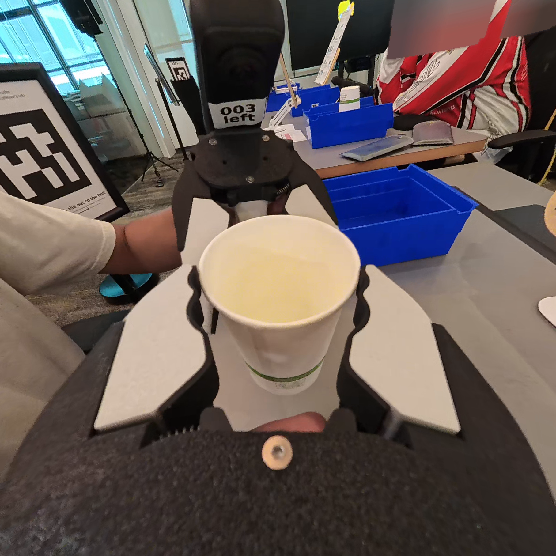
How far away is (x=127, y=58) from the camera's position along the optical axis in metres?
3.806

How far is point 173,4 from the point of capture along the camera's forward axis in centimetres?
368.7

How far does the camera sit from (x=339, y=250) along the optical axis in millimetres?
146

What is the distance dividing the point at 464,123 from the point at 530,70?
0.353 metres

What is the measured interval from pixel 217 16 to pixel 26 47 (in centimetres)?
575.9

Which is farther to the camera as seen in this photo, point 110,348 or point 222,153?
point 222,153

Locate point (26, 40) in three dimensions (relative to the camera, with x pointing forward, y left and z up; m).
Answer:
(3.487, 3.452, 3.253)

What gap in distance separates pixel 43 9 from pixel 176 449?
5789mm

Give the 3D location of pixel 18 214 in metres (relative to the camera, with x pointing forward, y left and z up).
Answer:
(0.331, 0.343, 0.083)

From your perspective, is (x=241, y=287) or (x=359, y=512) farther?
(x=241, y=287)

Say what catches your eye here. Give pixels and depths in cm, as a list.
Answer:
- empty blue bin [397, 223]: 38.7 cm
- table [495, 306]: 35.7 cm
- cup [279, 274]: 17.5 cm

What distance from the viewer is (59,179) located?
0.539 m

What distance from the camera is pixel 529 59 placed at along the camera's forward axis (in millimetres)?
1043

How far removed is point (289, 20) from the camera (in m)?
2.992

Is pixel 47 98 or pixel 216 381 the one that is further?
pixel 47 98

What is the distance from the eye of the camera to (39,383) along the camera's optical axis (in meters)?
0.322

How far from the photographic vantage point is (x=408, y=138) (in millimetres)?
772

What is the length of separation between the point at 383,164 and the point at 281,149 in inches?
27.17
